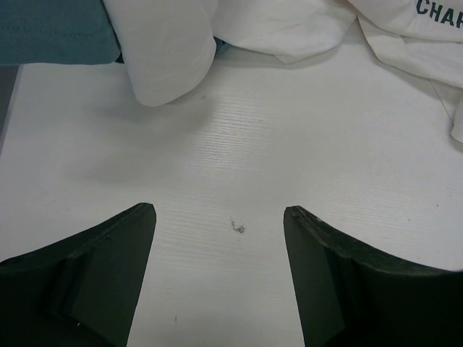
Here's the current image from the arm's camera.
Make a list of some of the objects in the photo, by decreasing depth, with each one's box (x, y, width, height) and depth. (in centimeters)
1. white cloth: [349, 0, 114, 142], 35.4 cm
2. white cloth: [212, 0, 144, 64], 32.4 cm
3. white cloth: [103, 0, 115, 106], 22.0 cm
4. teal cloth: [0, 0, 120, 65], 17.1 cm

